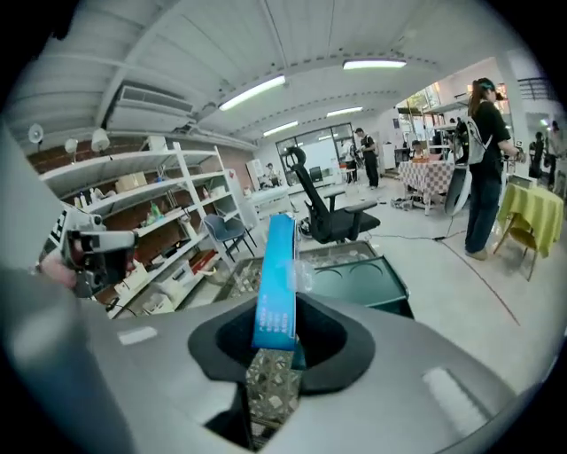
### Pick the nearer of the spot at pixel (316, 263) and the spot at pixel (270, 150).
The spot at pixel (316, 263).

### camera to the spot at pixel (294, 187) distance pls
Approx. 5.80 m.

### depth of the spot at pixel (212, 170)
Approx. 2.79 m.

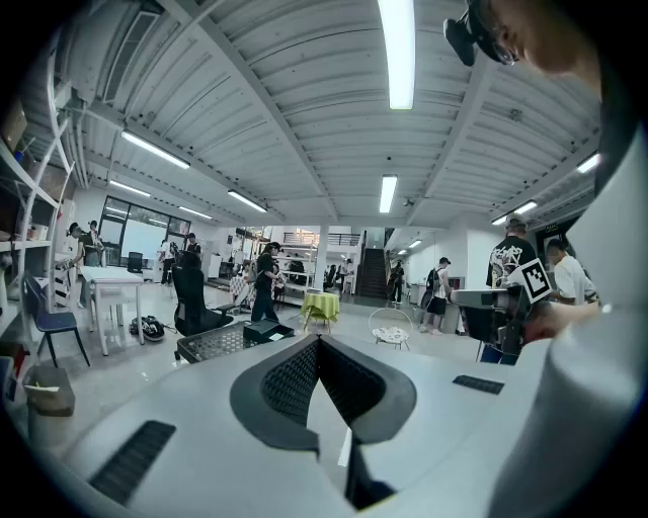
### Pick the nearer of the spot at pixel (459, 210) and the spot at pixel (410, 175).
The spot at pixel (410, 175).

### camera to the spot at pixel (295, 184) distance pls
Approx. 3.04 m.

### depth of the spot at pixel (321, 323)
Approx. 3.18 m.

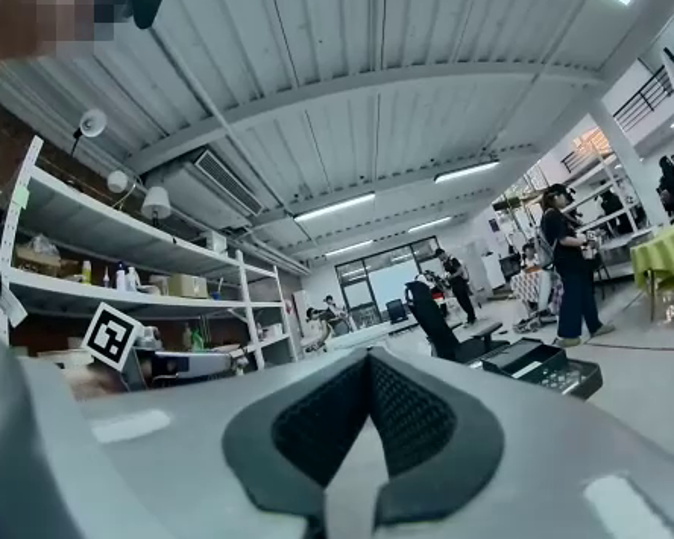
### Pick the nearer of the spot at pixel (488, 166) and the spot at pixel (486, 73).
The spot at pixel (486, 73).

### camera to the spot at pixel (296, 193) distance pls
Approx. 3.26 m.

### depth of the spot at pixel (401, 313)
Approx. 5.71 m.

